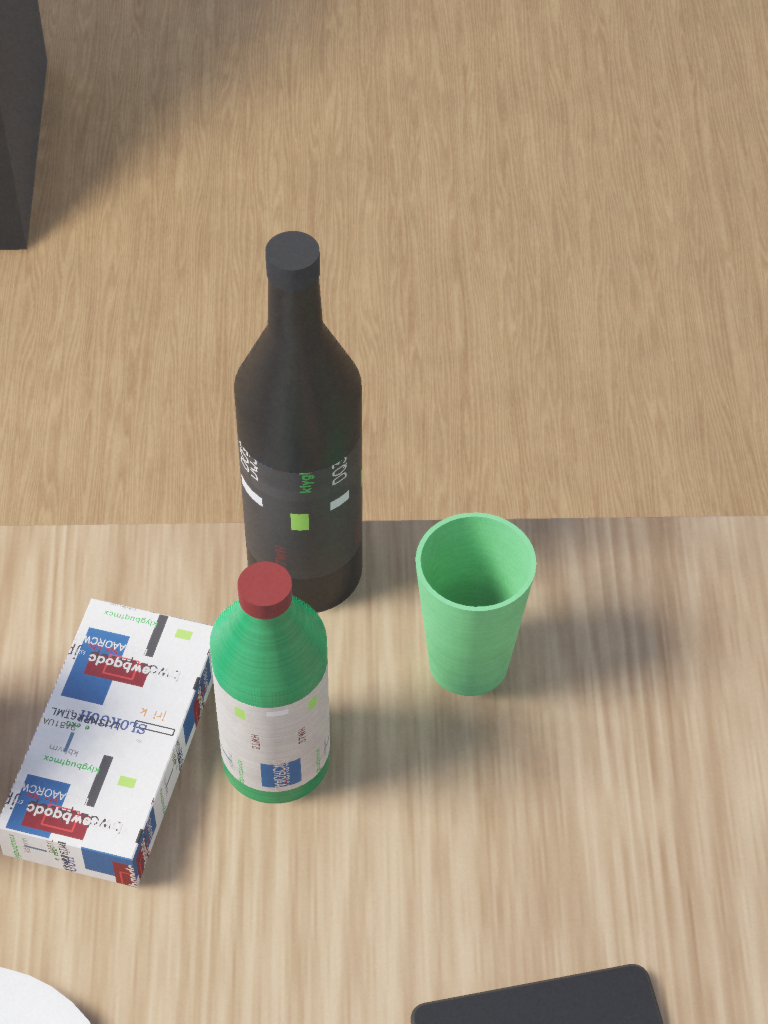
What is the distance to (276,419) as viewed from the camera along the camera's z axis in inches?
48.31

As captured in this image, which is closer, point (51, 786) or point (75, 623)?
point (51, 786)

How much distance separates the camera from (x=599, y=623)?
1.377 metres

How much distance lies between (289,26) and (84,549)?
57.72 inches

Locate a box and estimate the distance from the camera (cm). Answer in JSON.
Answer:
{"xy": [110, 744], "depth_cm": 127.8}

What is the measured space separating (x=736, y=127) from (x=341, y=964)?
1.634 m

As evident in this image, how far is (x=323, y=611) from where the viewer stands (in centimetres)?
138.1

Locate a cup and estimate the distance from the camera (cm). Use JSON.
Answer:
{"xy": [474, 578], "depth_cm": 133.0}

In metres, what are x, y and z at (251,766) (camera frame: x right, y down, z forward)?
(-0.079, 0.152, 1.263)

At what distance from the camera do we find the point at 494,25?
272.4 centimetres

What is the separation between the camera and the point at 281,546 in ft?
4.338

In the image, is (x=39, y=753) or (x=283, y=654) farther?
(x=39, y=753)

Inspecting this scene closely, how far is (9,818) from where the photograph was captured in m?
1.247

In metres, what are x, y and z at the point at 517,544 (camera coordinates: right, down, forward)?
(0.081, 0.020, 1.286)

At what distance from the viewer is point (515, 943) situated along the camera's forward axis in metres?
1.241

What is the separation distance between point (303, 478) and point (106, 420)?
109.7 centimetres

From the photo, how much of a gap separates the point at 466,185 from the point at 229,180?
0.287m

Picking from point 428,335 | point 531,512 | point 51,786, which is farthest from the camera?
point 428,335

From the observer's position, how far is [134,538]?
141.5 centimetres
